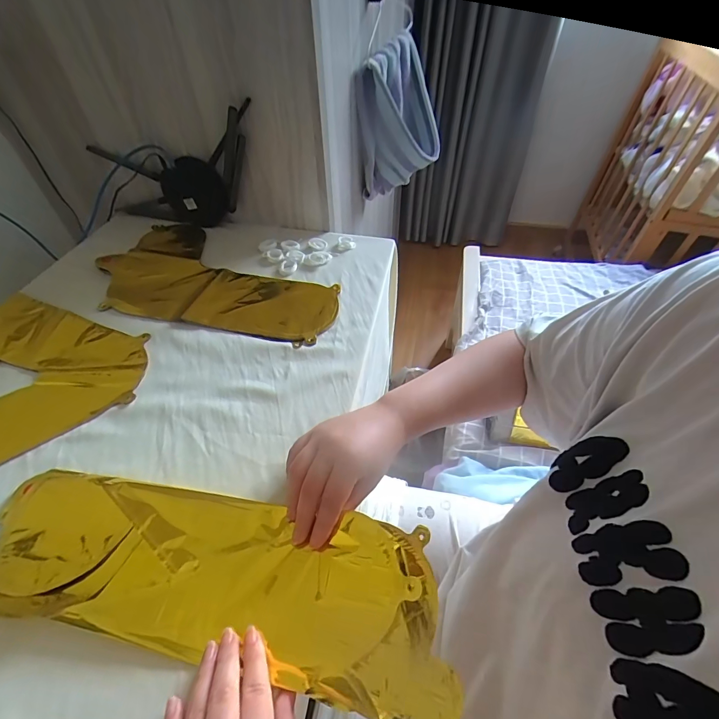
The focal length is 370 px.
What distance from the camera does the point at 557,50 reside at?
1753 millimetres

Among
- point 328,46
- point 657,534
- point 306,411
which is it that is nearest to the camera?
point 657,534

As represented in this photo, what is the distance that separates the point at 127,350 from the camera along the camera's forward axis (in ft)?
1.638

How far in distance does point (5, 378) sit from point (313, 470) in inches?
16.82

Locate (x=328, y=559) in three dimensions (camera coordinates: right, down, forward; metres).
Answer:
(-0.026, 0.170, 0.319)

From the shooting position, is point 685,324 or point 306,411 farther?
point 306,411

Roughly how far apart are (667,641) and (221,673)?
10.85 inches

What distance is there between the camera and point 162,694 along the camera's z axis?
27.2 cm

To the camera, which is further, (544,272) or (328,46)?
(544,272)

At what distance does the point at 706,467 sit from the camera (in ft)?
0.673

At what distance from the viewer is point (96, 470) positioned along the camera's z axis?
38.6 cm

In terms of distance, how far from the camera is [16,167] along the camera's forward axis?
2.375 feet

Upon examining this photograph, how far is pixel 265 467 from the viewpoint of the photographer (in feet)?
1.268

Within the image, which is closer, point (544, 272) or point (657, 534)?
point (657, 534)

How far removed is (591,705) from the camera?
0.224 m

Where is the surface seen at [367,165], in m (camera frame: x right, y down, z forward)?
(0.020, -0.469, 0.905)

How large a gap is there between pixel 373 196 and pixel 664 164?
106.2 cm

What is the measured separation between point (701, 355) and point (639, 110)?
2003 mm

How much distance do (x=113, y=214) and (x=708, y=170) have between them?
1.645 m

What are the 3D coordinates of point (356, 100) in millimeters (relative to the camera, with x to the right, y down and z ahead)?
(-6, -508, 733)

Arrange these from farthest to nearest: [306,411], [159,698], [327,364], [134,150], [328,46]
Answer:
[134,150] > [328,46] > [327,364] > [306,411] > [159,698]

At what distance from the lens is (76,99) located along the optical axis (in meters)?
0.610

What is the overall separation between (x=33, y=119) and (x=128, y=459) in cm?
65.6
